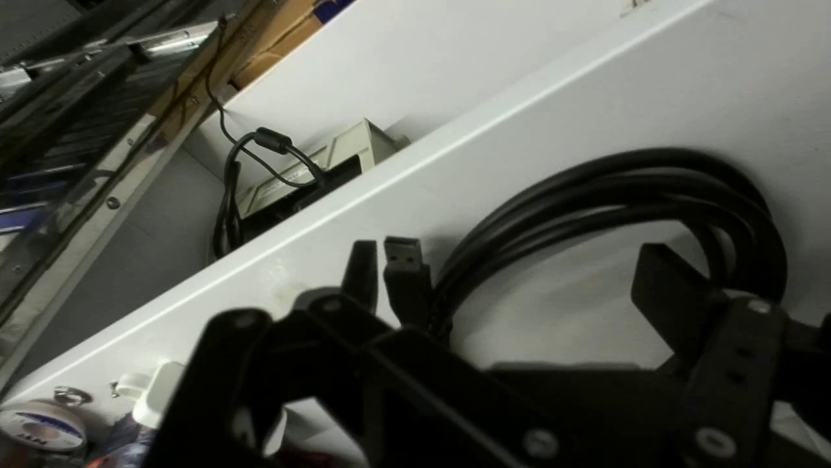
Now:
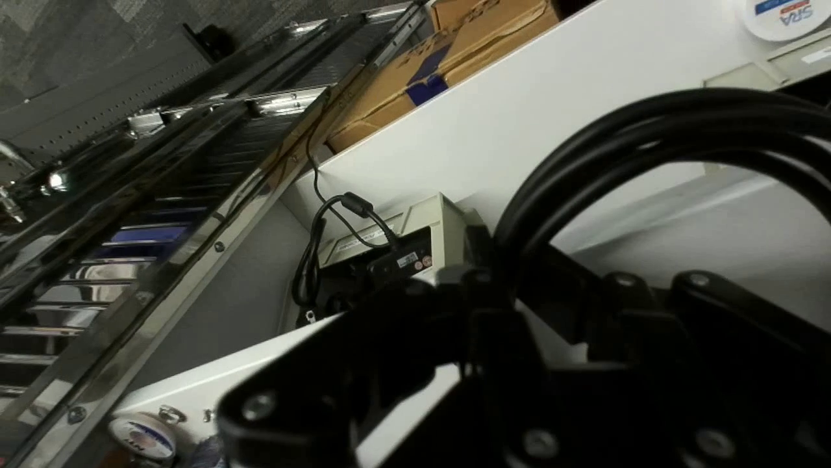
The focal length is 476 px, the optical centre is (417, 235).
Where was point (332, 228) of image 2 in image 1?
[249, 174]
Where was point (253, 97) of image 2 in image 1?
[138, 40]
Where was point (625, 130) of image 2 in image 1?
moved
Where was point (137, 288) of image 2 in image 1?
[5, 262]
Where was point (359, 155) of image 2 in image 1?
[268, 86]
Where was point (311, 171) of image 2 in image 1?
[216, 112]
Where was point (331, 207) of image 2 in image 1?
[243, 147]
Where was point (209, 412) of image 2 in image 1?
[116, 384]
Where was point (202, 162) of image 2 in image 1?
[83, 116]
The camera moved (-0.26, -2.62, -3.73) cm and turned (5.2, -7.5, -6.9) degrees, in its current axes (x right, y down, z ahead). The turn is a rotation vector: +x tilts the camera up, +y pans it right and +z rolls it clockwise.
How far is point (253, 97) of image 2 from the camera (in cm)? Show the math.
Match in image 1: (138, 40)
Lens distortion: small
Without the rotation = (138, 40) rotated by (-5.2, 7.5, 6.9) degrees = (244, 73)
Parallax in y = 73 - 97 = -24 px
Pixels from centre = 73 - 235 = -162 px
Depth = (focal length · move down - pixels from centre · move ahead) / parallax = (476 · (-2.62) - (-162) · (-3.73)) / (-24) = (-1247.12 - 604.26) / (-24) = -1851.38 / (-24) = 77.1 cm
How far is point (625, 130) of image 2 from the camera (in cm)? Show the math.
Match in image 1: it moved, so can't triangulate
Depth ≈ 13.2 cm
